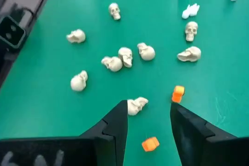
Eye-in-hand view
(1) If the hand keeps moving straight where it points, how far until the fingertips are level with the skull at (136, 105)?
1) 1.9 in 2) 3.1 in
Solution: 2) 3.1 in
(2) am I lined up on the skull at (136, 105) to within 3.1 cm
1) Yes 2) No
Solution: 2) No
